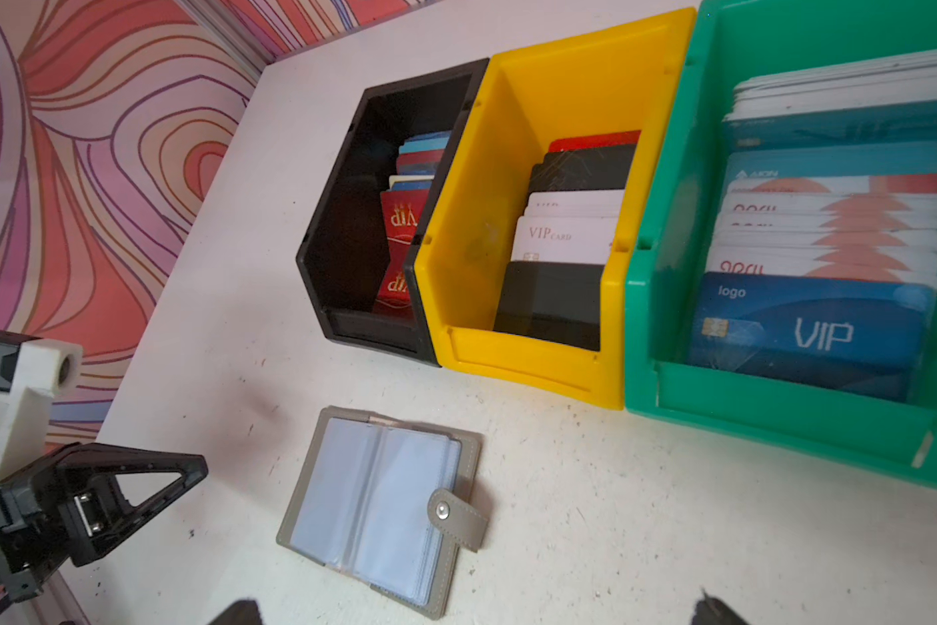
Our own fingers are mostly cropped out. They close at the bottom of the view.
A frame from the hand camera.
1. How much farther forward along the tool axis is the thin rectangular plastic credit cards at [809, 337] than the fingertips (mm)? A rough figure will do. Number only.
131
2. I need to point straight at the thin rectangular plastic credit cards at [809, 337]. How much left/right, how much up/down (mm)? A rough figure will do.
right 152 and up 7
